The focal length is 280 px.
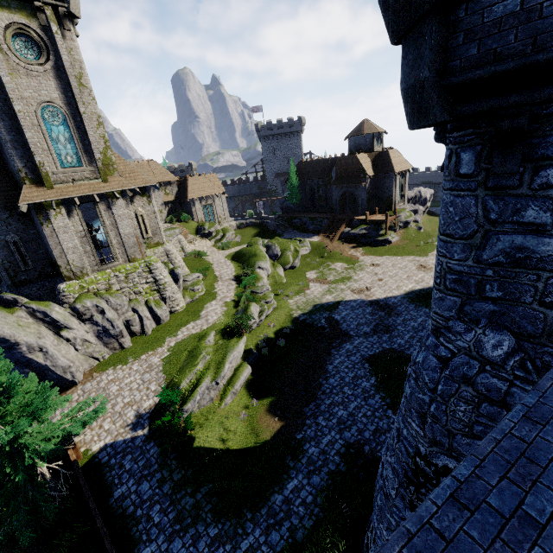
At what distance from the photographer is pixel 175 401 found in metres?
14.6

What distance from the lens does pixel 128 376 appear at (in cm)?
1794

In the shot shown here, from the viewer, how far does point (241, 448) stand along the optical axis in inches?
574

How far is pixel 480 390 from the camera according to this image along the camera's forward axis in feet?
16.7

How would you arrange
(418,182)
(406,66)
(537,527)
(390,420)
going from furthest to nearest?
(418,182)
(390,420)
(406,66)
(537,527)

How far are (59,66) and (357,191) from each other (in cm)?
3711

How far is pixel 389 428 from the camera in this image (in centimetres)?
1471

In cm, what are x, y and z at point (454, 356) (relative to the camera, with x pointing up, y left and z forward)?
(-155, -346, 536)

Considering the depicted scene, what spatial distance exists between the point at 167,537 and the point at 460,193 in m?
15.7

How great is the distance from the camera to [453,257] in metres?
5.07

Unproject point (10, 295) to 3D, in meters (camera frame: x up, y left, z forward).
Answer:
(-1.16, 16.61, 17.28)

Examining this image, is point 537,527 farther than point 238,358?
No

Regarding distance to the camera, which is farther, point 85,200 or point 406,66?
point 85,200

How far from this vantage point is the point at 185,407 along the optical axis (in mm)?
14906

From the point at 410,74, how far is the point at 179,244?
113ft

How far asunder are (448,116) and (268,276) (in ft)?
92.5

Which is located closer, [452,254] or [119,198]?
[452,254]

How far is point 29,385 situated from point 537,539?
15.8m

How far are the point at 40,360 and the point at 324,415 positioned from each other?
56.6 ft

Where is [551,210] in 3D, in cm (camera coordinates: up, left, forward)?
(95, -396, 398)

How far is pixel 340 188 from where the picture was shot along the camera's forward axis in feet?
149

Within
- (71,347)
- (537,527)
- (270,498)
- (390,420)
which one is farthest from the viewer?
(71,347)

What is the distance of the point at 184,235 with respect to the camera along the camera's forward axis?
4156 cm
